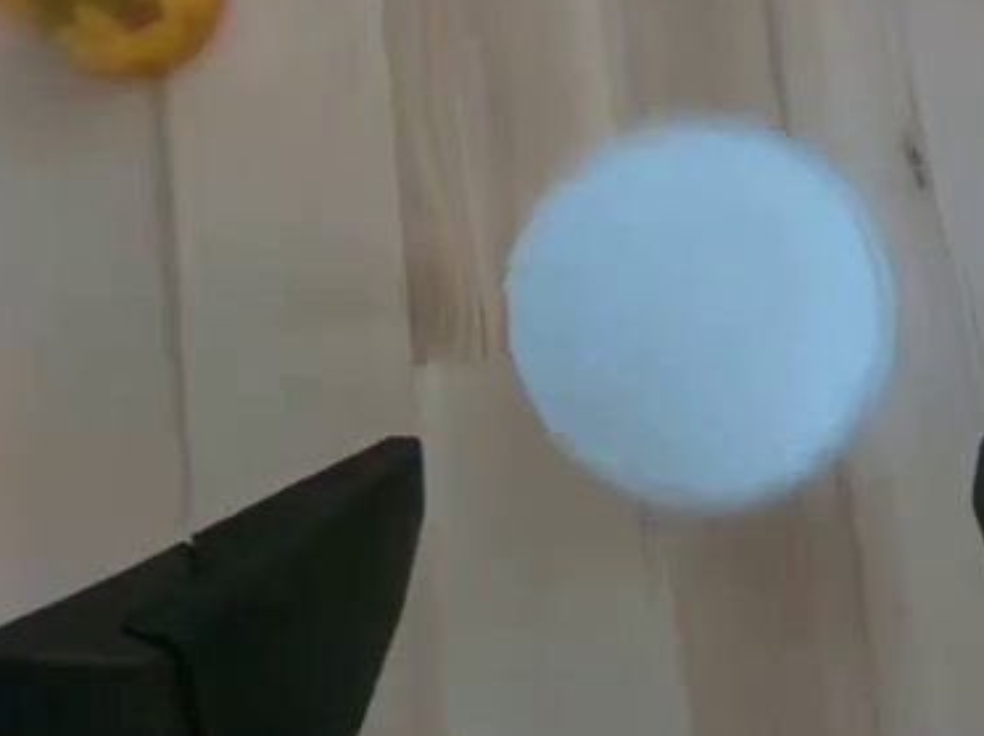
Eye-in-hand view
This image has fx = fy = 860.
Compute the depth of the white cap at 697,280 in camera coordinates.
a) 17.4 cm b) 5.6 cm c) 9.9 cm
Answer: c
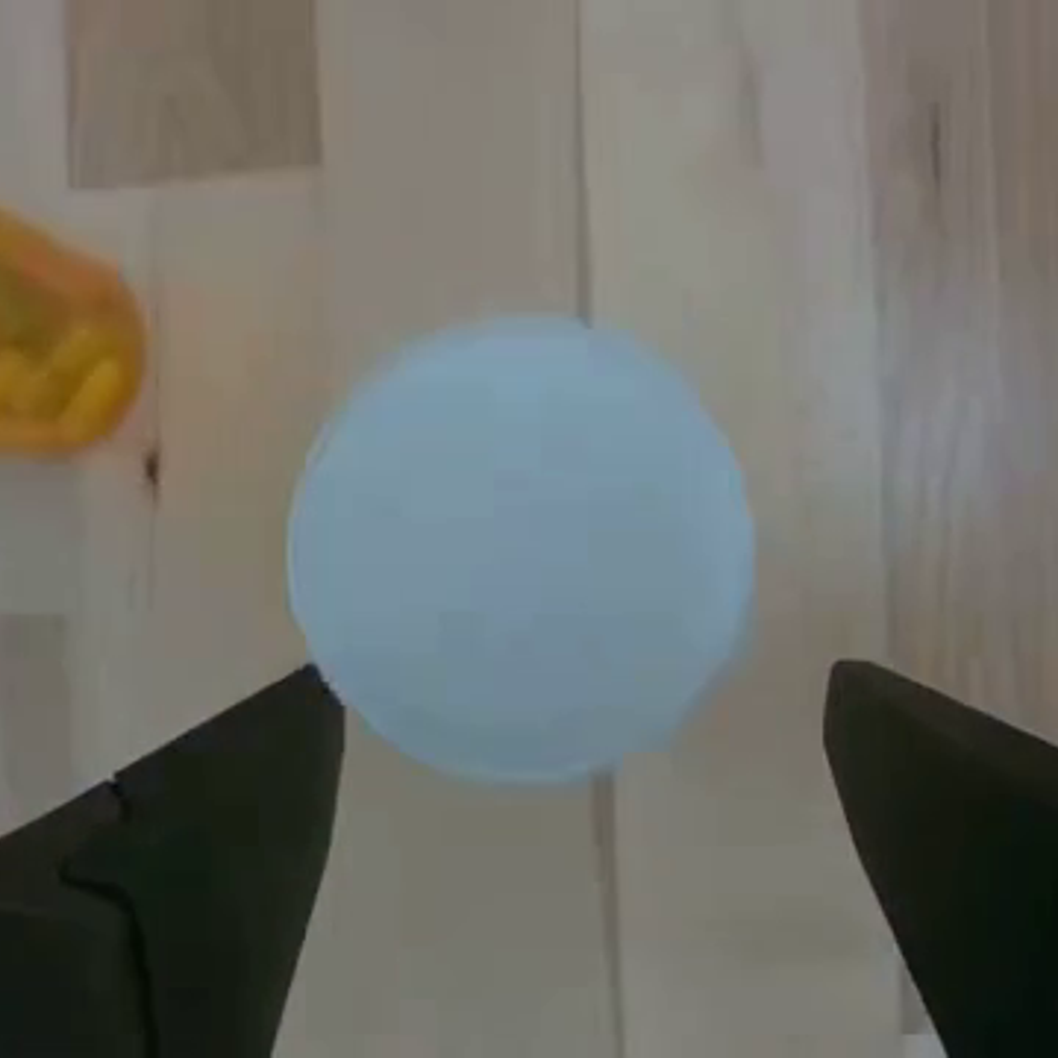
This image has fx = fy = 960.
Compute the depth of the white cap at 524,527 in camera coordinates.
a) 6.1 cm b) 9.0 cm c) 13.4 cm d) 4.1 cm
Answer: b
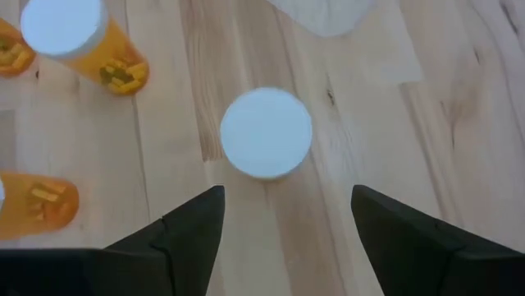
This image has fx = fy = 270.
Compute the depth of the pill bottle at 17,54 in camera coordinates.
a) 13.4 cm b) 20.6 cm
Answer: b
